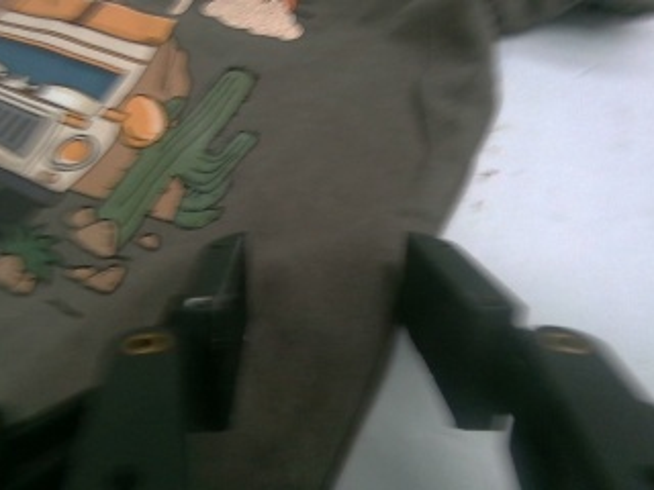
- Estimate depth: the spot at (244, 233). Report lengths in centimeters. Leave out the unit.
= 10.5
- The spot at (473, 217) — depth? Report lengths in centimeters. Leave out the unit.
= 12.5
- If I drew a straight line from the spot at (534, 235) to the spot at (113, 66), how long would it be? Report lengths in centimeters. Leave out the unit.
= 15.1
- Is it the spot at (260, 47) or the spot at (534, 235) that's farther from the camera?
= spot at (260, 47)
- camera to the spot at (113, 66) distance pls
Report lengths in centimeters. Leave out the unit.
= 15.6
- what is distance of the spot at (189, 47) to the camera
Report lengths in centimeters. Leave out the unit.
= 15.9
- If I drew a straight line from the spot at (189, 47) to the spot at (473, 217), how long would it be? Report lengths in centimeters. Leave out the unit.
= 11.7
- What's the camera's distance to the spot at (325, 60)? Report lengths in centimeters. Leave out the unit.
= 15.1
